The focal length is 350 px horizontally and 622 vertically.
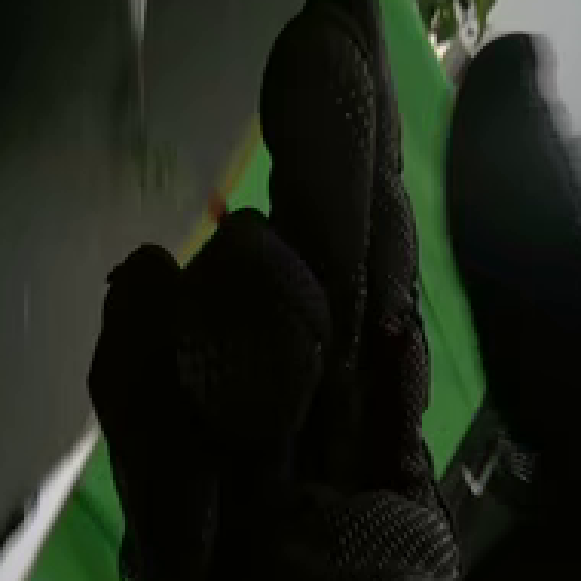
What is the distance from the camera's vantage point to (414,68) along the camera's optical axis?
1319mm

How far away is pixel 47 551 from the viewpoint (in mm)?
1258

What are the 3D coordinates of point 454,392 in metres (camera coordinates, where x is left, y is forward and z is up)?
(-0.656, 1.410, -0.231)

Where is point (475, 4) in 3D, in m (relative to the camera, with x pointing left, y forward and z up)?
(-1.275, 2.395, 1.112)

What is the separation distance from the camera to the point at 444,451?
1.389m

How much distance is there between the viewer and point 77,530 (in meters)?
1.299

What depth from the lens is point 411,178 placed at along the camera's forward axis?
140.4 cm

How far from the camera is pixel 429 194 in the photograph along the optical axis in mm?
1404

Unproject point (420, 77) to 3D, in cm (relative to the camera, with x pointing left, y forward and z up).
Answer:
(-49.4, 132.1, 45.6)

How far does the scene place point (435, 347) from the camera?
140.3 cm

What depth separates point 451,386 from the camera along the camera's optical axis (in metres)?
1.409

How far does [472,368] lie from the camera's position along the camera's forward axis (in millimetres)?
1434
